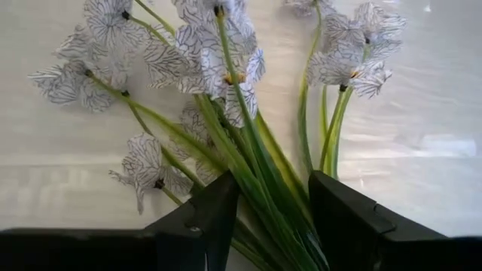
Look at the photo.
[request] Which way should you move, and how far in each direction, so you point directly at the pale white spray at 203,61?
Options: left 26 mm and up 51 mm | right 26 mm and up 51 mm | right 26 mm and down 51 mm | left 26 mm and down 51 mm
[reply] left 26 mm and up 51 mm
[request] How far must the end effector move forward until its tips are level with the pale white spray at 203,61?
[reply] 9 mm
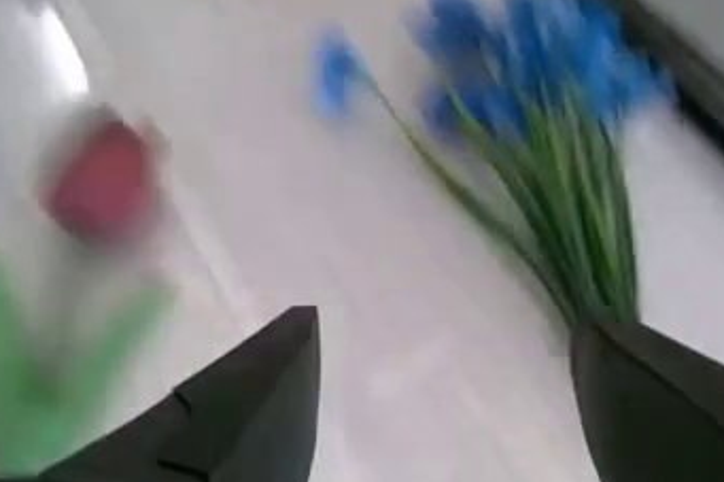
[request] Which way should you move, and how far in each direction, so you point directly at the blue flower at 525,81?
Options: right 52 mm and up 10 mm | left 52 mm and up 10 mm
[reply] right 52 mm and up 10 mm
[request] How far must the end effector move forward until its tips are level with the dark red tulip at 102,177?
Options: 242 mm | 130 mm
[reply] 130 mm
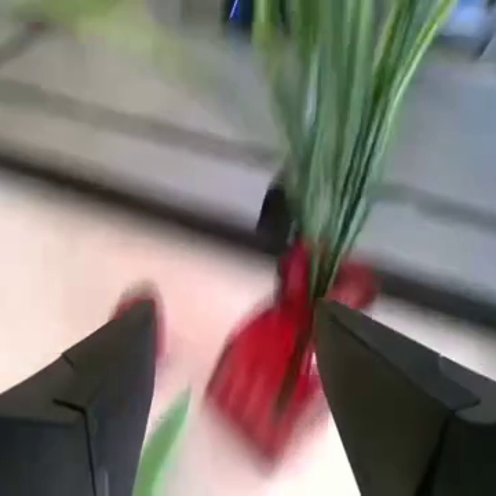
[request] Which way should you move, and how far in each direction, so you point directly at the vase at 267,365?
Options: right 25 mm and down 75 mm | left 25 mm and up 75 mm | right 25 mm and up 75 mm | left 25 mm and down 75 mm
[reply] right 25 mm and down 75 mm
[request] How far must the end effector move forward until its tips are level with the vase at 267,365?
Options: 87 mm | 142 mm
[reply] 87 mm
